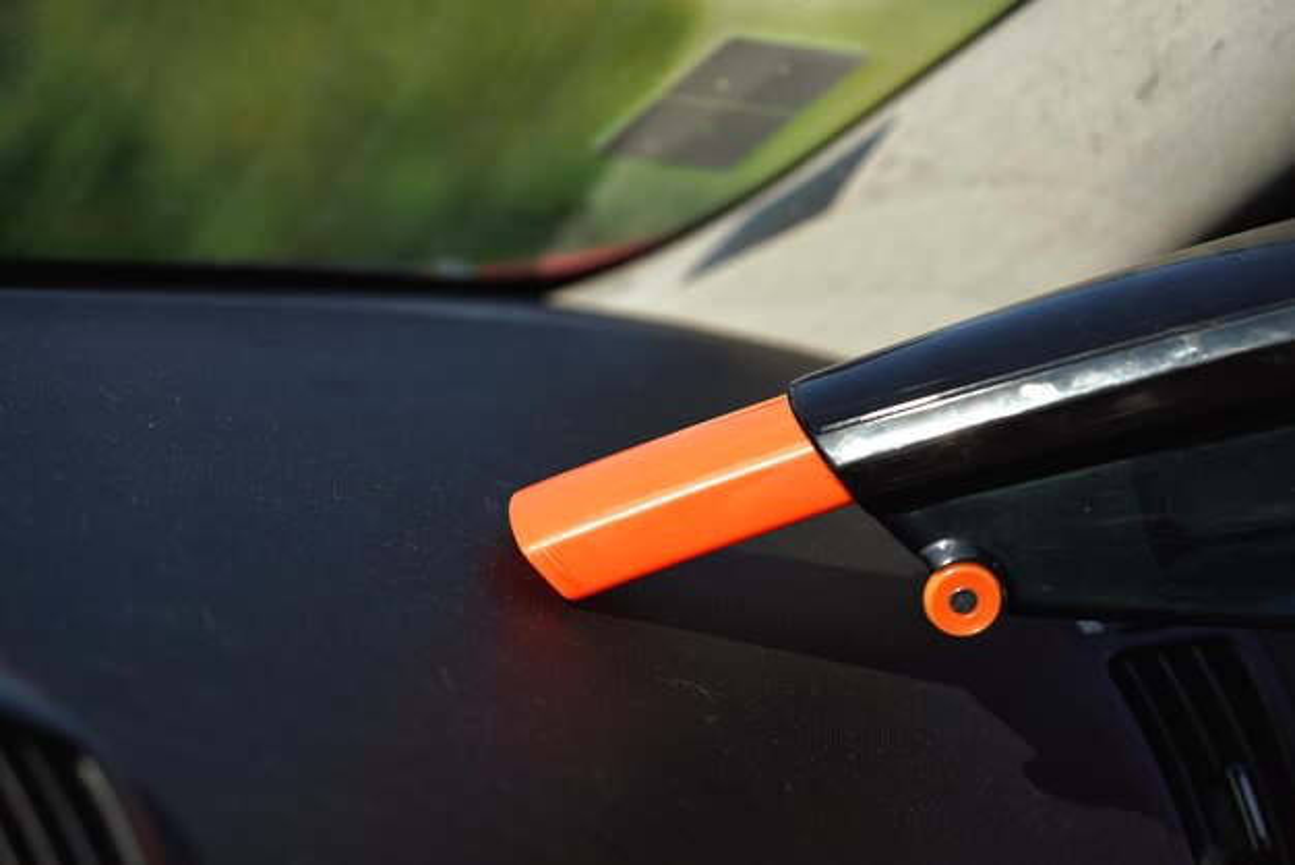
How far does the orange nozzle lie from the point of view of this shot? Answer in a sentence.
It's about 61.0 centimeters away.
